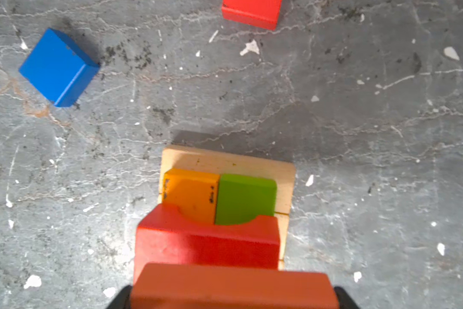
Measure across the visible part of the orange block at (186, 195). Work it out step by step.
Actual size: about 2.8 cm
Opposite edges: (162, 192), (216, 199)
Size in the image = sqrt((216 - 162)^2 + (199 - 192)^2) = 54 px
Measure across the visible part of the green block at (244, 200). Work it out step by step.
Actual size: about 2.9 cm
Opposite edges: (217, 198), (275, 204)
Size in the image = sqrt((275 - 217)^2 + (204 - 198)^2) = 58 px
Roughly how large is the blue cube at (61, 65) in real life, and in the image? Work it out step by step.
Actual size: about 3.2 cm
Opposite edges: (41, 93), (76, 45)
Size in the image = sqrt((76 - 41)^2 + (93 - 45)^2) = 59 px
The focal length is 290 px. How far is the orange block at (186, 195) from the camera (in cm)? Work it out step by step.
Depth = focal length * actual size / size in the image = 290 * 2.8 / 54 = 15.0 cm
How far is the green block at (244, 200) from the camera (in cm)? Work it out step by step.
Depth = focal length * actual size / size in the image = 290 * 2.9 / 58 = 14.5 cm
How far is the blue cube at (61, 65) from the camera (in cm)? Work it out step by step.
Depth = focal length * actual size / size in the image = 290 * 3.2 / 59 = 15.7 cm
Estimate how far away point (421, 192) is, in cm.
16.7
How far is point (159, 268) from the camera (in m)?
0.092
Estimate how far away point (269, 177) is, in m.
0.158
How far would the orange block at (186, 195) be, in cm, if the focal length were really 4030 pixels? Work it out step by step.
Depth = focal length * actual size / size in the image = 4030 * 2.8 / 54 = 209.0 cm
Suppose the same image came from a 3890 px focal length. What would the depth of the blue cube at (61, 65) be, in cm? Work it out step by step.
Depth = focal length * actual size / size in the image = 3890 * 3.2 / 59 = 211.0 cm
